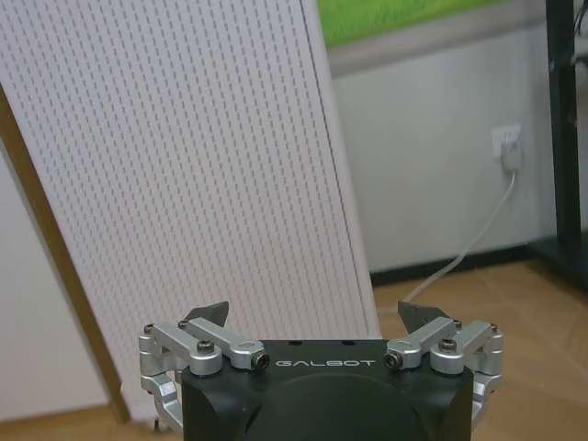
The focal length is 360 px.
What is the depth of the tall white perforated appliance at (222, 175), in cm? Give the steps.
True size: about 54.1 cm
Edges: (52, 209), (345, 152)
Size in pixels = sqrt((345 - 52)^2 + (209 - 152)^2) = 298 px
Depth = focal length * true size / size in pixels = 360 * 54.1 / 298 = 65.4 cm
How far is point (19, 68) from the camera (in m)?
0.599
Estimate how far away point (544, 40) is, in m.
1.005
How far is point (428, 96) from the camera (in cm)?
106.3
